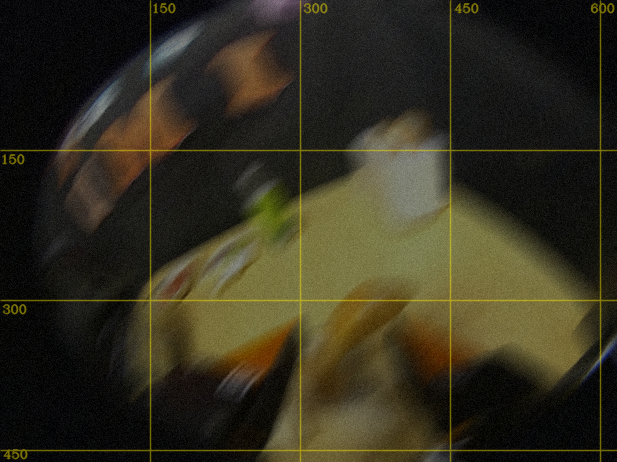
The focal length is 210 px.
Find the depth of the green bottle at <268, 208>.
About 0.404 m
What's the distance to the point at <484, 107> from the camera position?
About 0.311 m
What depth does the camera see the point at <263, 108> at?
About 0.480 m
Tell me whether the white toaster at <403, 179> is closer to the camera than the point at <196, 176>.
Yes
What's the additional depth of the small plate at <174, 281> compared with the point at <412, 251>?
About 0.259 m
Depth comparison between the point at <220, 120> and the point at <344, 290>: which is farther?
The point at <220, 120>
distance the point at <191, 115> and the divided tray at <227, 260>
About 0.495 m
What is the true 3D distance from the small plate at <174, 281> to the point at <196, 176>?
About 0.390 m
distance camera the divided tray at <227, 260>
About 0.516 m
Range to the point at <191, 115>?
About 0.442 m
